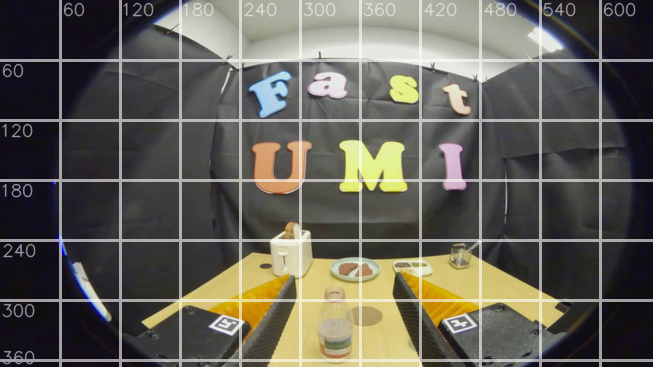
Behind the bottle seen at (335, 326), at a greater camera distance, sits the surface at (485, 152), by 730 millimeters.
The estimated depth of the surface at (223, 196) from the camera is 1007 millimeters.
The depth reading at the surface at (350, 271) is 695 millimeters.
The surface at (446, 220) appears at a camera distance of 933 millimeters.
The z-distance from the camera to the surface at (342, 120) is 1034 millimeters.
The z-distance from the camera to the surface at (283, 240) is 703 millimeters.
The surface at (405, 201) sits 952 millimeters from the camera.
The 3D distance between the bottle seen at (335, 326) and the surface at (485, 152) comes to 1325 millimeters.
